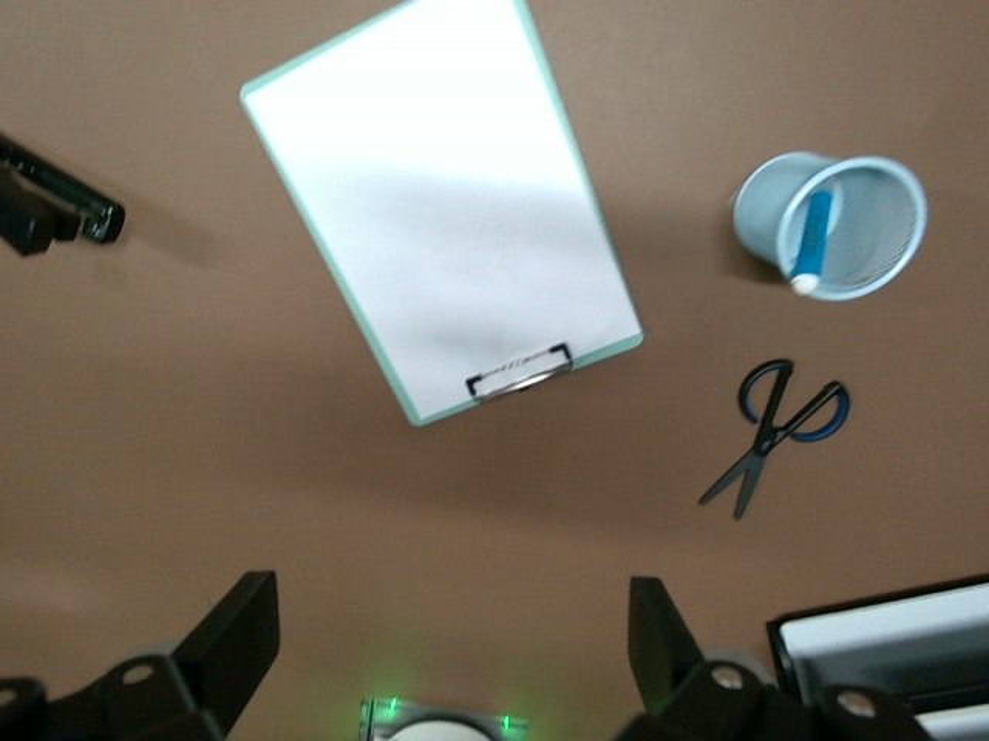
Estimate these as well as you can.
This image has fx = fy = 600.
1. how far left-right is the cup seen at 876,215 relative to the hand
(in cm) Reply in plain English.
Relative to the jaws, the side-to-side position of the cup seen at 876,215 is 27.6 cm right.
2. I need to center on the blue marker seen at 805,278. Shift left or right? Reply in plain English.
To reach the blue marker seen at 805,278, the hand has to go right.
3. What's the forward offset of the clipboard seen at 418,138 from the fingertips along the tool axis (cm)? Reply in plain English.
In the pointing direction, the distance still to close between the jaws and the clipboard seen at 418,138 is 32.0 cm.
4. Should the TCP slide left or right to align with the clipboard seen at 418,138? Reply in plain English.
To line up with the clipboard seen at 418,138, the gripper must shift left.
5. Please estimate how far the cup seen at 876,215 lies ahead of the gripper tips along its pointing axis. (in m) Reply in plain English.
The along-axis distance from the fingertips to the cup seen at 876,215 works out to 0.263 m.
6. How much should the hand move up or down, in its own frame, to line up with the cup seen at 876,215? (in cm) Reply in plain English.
The TCP, moving up or down in the gripper's own frame to center on the cup seen at 876,215, needs to go 14.0 cm up.
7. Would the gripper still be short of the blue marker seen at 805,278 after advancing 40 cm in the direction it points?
No.
